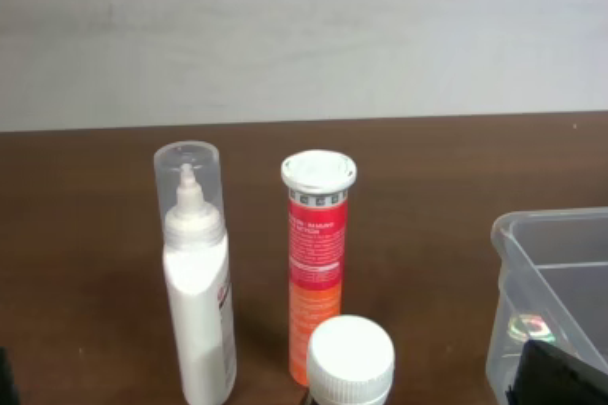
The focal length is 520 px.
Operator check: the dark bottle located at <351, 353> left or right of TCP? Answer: right
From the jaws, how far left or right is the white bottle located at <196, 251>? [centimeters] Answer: 3.4 centimeters to the left
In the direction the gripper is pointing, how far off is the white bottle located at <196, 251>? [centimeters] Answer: 13.4 centimeters
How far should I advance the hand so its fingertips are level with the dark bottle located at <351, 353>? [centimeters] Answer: 6.2 centimeters
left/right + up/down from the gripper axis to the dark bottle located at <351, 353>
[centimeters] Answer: 2.9 centimeters to the right, 5.5 centimeters down
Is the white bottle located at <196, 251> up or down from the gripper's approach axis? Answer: down
